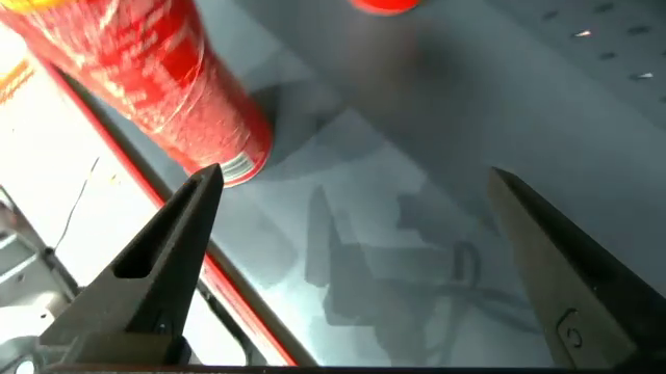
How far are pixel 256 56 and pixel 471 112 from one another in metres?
0.184

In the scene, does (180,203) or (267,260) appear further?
(267,260)

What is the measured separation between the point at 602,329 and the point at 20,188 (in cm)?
60.2

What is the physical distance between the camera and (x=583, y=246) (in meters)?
0.084

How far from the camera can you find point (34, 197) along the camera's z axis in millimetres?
444

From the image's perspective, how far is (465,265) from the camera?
9.19 inches

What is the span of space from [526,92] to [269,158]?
21.3 cm

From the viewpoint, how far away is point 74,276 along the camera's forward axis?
410 mm

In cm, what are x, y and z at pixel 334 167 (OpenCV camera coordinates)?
(0.2, -1.5, 25.7)

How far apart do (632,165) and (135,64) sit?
1.083 ft

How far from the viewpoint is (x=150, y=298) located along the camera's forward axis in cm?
7.2

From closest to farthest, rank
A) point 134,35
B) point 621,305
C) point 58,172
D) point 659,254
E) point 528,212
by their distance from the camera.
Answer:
point 621,305 → point 528,212 → point 134,35 → point 659,254 → point 58,172

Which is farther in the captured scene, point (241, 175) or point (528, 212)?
point (241, 175)

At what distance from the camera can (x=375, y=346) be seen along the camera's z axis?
21.7cm

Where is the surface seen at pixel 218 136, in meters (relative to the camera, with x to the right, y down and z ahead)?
(-0.065, -0.029, 0.196)

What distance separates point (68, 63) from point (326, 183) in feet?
0.536

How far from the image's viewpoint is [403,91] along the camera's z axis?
277mm

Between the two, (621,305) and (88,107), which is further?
(88,107)

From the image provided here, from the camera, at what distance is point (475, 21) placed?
0.968 feet

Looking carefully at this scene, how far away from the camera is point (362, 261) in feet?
0.770

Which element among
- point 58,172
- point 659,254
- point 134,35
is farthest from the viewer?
point 58,172

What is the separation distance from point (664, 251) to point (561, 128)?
0.109 metres

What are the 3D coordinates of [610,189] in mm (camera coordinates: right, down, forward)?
(207, 2, 249)
